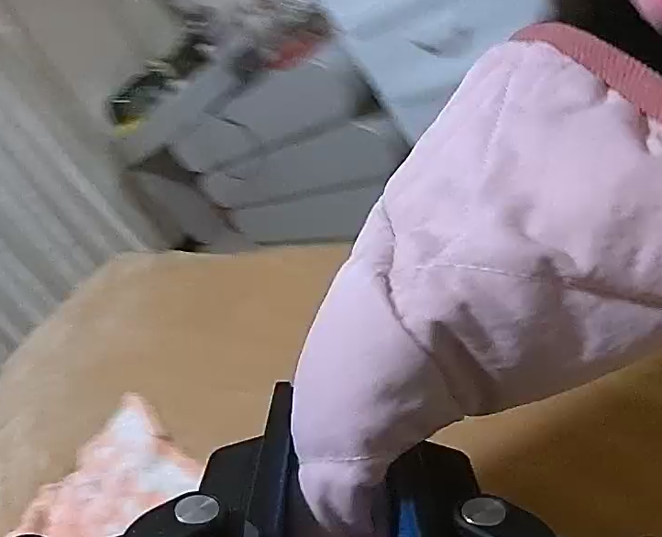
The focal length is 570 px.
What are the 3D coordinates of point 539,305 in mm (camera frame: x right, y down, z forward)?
(29, 5, 75)

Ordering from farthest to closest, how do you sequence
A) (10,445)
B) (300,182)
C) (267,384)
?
(300,182) > (10,445) > (267,384)

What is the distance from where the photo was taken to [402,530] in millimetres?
78

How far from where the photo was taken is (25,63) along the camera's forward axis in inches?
93.02

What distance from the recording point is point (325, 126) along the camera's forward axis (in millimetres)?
1431

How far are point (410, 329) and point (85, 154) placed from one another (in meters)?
2.833

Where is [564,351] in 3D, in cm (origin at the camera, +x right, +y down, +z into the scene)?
(3.5, 1.3, 7.9)

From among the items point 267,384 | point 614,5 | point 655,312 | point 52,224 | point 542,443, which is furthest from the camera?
point 52,224

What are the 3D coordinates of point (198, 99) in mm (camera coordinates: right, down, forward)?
(-502, -638, 2024)

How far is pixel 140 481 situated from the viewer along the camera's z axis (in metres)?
0.443

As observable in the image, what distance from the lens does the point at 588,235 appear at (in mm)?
71

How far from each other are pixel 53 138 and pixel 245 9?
1.247 metres

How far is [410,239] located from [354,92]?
4.189 feet

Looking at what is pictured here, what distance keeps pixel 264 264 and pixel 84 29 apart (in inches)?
101.69

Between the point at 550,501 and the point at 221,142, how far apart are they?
69.90 inches

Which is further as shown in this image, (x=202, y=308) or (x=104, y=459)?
(x=202, y=308)

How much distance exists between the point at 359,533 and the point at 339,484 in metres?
0.010

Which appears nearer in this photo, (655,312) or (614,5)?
(655,312)

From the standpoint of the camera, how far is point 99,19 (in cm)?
261.0

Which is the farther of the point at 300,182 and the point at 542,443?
the point at 300,182

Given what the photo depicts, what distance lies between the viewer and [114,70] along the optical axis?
2.691 meters

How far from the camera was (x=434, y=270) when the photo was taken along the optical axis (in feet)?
0.263

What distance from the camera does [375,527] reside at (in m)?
0.089
